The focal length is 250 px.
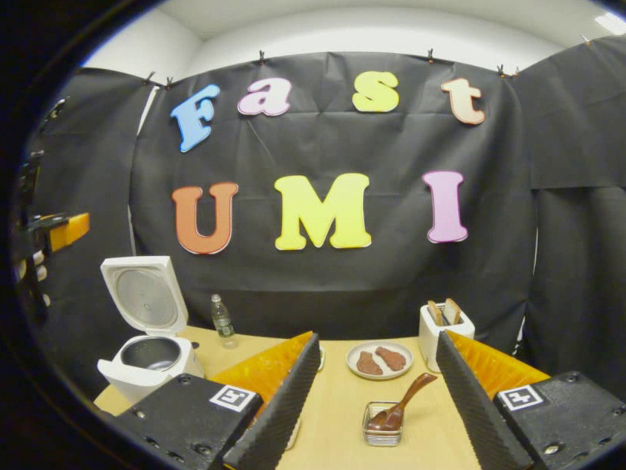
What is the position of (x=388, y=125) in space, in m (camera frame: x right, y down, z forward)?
(0.271, -0.498, 0.856)

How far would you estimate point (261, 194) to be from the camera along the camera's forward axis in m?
0.91

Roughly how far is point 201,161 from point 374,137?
71.5 centimetres

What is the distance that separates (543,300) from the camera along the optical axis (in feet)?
2.10

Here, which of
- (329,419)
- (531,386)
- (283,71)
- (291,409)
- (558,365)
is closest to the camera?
(531,386)

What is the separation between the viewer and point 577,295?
0.46m

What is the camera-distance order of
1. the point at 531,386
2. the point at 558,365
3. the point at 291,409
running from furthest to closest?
the point at 558,365, the point at 291,409, the point at 531,386

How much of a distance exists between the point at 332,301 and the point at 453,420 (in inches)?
24.66

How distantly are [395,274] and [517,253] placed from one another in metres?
0.55

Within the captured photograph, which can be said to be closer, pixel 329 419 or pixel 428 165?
pixel 329 419

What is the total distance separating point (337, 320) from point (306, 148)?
74.7 cm

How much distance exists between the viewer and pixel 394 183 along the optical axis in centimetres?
85.9

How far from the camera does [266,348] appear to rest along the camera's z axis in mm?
775

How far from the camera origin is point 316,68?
87.6 centimetres

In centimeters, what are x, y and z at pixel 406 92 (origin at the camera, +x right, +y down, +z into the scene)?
(35.1, -70.5, 83.7)

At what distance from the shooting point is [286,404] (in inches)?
3.14

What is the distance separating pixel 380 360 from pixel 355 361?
0.238 feet

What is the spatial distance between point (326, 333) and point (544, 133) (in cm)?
134.4

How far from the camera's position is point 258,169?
0.91 m

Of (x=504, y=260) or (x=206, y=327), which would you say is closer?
(x=504, y=260)

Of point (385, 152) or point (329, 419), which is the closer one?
point (329, 419)

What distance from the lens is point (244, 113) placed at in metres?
0.91

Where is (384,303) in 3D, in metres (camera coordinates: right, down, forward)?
(0.257, 0.291, 0.858)
